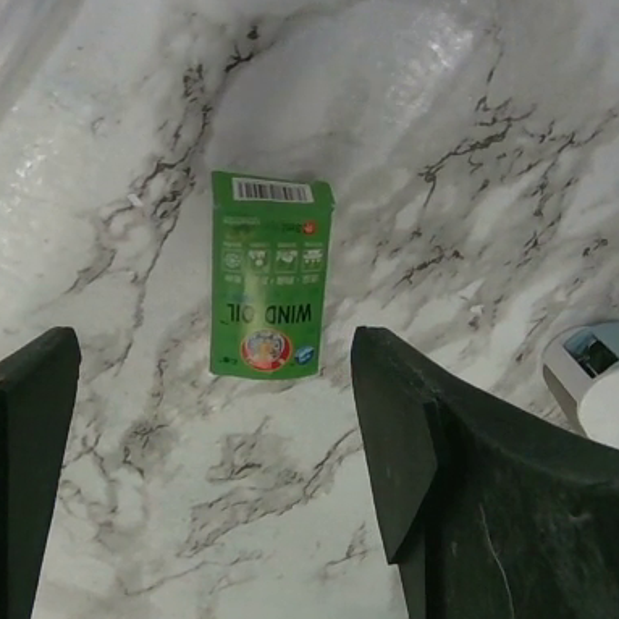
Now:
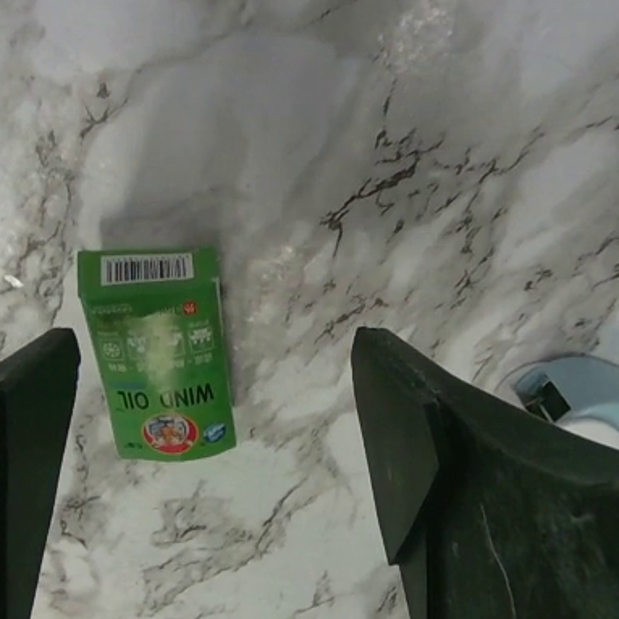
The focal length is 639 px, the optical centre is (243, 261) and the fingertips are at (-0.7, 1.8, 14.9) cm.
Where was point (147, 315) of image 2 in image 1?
[271, 230]
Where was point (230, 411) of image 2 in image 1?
[319, 337]
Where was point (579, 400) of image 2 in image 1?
out of view
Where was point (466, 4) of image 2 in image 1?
out of view
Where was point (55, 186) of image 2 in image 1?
[193, 115]
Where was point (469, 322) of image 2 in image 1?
[531, 281]
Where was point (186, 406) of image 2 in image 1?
[286, 323]
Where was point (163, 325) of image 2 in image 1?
[283, 241]
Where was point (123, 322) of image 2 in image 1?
[249, 234]
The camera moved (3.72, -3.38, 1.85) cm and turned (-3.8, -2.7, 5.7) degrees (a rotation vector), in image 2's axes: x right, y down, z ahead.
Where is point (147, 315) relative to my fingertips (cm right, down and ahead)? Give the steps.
Match in image 1: (271, 230)
Lens distortion: small
Corrected for the turn = (271, 230) rotated by (3.8, 2.7, -5.7) degrees = (296, 183)
Parallax in x = 296 - 147 = 149 px
Pixels from centre = 296 - 243 = 53 px
Depth = (focal length × move right - pixels from centre × move ahead) / parallax = (639 × 3.72 - 53 × 1.85) / 149 = (2377.08 - 98.05) / 149 = 2279.03 / 149 = 15.3 cm
Right of the camera = (x - centre x) × depth / focal length = (147 - 243) × 15.3 / 639 = -2.3 cm
Down from the camera = (y - centre y) × depth / focal length = (315 - 261) × 15.3 / 639 = 1.3 cm
From the fingertips = (right, down, depth) - fingertips = (-2.3, 1.3, 15.3) - (-0.7, 1.8, 14.9) = (-1.6, -0.5, 0.4) cm
Between the fingers? maybe
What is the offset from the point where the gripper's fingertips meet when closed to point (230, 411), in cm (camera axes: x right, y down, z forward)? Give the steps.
Match in image 1: (319, 337)
Lens distortion: small
Corrected for the turn = (319, 337) rotated by (3.8, 2.7, -5.7) degrees = (354, 285)
Parallax in y = 285 - 411 = -126 px
Pixels from centre = 285 - 261 = 24 px
Depth = (focal length × move down - pixels from centre × move ahead) / parallax = (639 × (-3.38) - 24 × 1.85) / (-126) = (-2159.82 - 44.4) / (-126) = -2204.22 / (-126) = 17.5 cm
Right of the camera = (x - centre x) × depth / focal length = (230 - 243) × 17.5 / 639 = -0.4 cm
Down from the camera = (y - centre y) × depth / focal length = (411 - 261) × 17.5 / 639 = 4.1 cm
From the fingertips = (right, down, depth) - fingertips = (-0.4, 4.1, 17.5) - (-0.7, 1.8, 14.9) = (0.3, 2.3, 2.6) cm
Between the fingers? no
